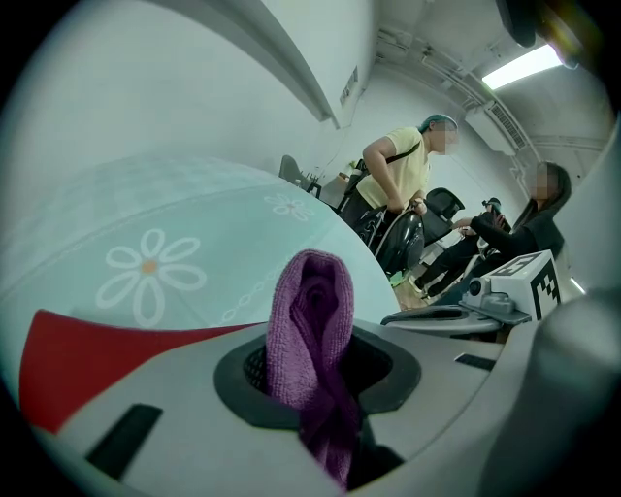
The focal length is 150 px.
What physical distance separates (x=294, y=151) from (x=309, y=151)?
1.466 ft

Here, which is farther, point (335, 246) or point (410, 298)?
point (410, 298)

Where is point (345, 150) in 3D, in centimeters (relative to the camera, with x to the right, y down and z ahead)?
(58.8, -165.2, 224.2)

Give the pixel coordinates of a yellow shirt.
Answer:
[394, 175]

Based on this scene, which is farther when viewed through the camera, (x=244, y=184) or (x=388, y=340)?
(x=244, y=184)

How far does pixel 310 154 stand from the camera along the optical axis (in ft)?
6.344

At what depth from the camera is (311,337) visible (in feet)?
0.262

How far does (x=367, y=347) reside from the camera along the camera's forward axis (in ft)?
0.204

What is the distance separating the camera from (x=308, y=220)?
15.62 inches

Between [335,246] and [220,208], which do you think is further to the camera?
[335,246]

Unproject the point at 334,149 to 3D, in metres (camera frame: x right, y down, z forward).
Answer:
(0.389, -1.696, 2.264)

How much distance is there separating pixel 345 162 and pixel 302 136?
114.8 cm

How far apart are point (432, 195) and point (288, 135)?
1318 mm

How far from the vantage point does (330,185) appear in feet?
8.354

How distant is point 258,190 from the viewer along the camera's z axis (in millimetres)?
418

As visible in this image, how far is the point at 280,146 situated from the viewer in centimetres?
120.5

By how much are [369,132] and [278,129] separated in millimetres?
1837

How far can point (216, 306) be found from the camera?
0.144 meters
